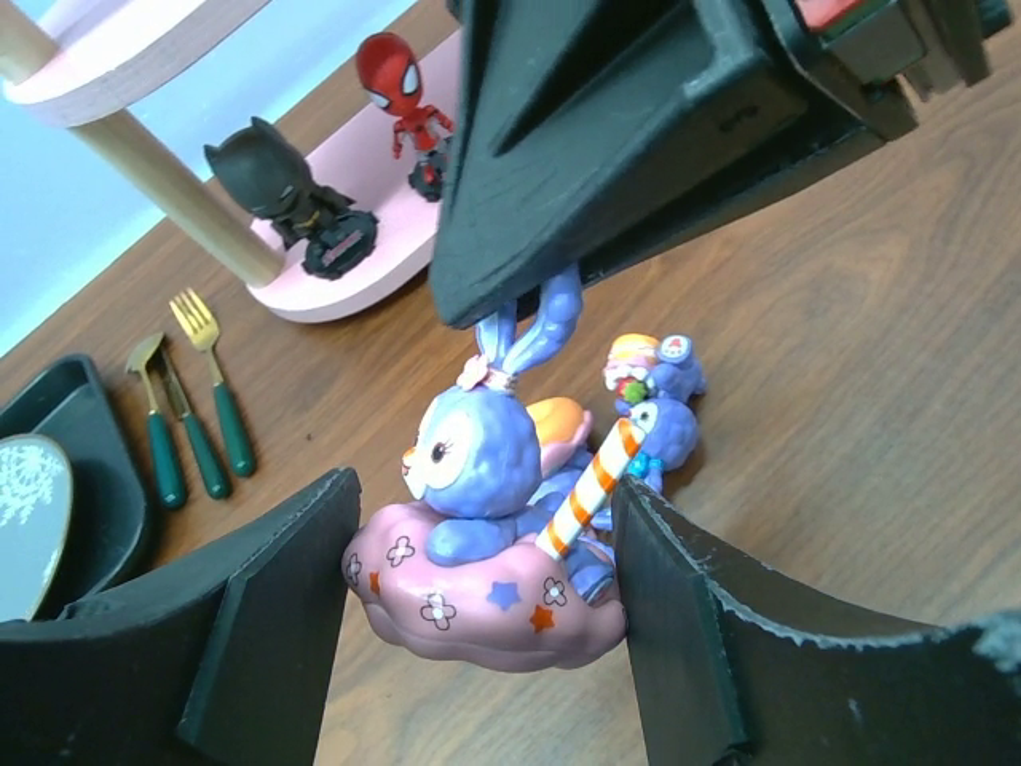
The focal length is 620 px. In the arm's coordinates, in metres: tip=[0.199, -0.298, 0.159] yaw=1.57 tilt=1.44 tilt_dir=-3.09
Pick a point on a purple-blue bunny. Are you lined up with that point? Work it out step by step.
Purple-blue bunny: at (473, 466)
Where the gripper would land if it went straight down: (486, 490)
Gap right in the picture ~ 0.013 m (measured in the arm's xy plane; from this camera angle, the point appears left of the landing spot)
Gap up in the picture ~ -0.011 m (measured in the arm's xy plane; from this camera angle, the point appears above the landing spot)
Picture right, in the arm's axes = (cos(yaw), sin(yaw)) = (cos(1.57), sin(1.57)) = (0.001, 1.000)
Picture up, in the arm's axes = (-sin(yaw), cos(yaw)) = (-1.000, 0.001)
Move = gap right * picture right + gap up * picture up = 0.013 * (0.001, 1.000) + (-0.011) * (-1.000, 0.001) = (0.011, 0.013) m
Target = tip + move = (0.199, -0.298) + (0.011, 0.013) = (0.210, -0.285) m
Distance to move = sqrt(0.011**2 + 0.013**2) = 0.017 m
Lined up (within 0.02 m)? 0.017 < 0.02, so yes
